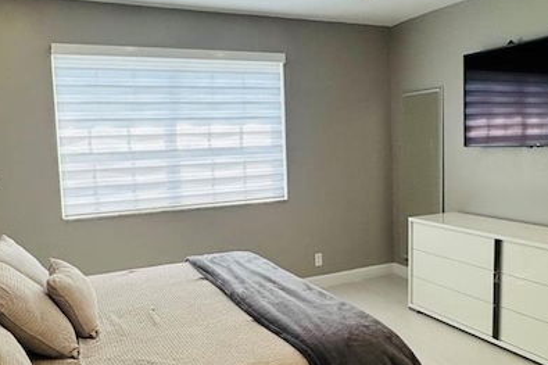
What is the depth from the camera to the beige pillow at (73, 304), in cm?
183.4
